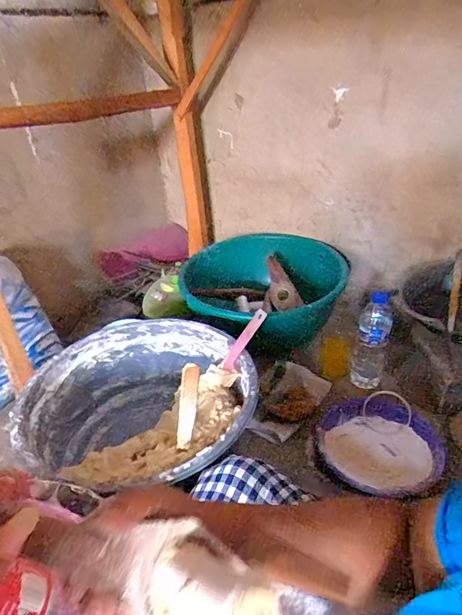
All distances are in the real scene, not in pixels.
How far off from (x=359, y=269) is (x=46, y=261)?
86.6 centimetres

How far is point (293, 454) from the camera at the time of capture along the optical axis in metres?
0.78

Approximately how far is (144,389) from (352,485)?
1.570 feet

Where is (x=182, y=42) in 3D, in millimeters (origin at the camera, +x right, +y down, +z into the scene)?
(-126, -682, 1078)

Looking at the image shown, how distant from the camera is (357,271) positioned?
1196mm

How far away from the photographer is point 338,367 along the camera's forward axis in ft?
3.10

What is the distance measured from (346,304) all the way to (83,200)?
0.84 metres

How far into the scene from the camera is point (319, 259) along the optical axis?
3.926 feet

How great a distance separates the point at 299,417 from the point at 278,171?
0.69 m

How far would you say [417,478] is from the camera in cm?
71.9

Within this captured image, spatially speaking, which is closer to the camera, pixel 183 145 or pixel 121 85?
pixel 121 85

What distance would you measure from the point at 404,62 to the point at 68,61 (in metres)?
0.78

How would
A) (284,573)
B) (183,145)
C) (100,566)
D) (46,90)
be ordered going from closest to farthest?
(100,566) → (284,573) → (46,90) → (183,145)

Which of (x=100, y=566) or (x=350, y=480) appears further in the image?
(x=350, y=480)

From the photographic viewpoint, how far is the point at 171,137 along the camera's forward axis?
3.932ft

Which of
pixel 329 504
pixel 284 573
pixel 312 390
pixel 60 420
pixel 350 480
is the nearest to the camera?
pixel 284 573

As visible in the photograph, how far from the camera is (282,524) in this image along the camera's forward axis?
0.33 meters

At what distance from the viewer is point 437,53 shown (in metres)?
0.72

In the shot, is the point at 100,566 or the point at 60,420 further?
the point at 60,420

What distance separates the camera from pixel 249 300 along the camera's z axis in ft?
3.94

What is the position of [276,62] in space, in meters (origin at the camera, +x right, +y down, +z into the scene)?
(0.109, -0.593, 1.015)

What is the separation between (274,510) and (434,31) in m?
0.72

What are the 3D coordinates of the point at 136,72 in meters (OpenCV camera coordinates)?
(-0.235, -0.586, 1.047)
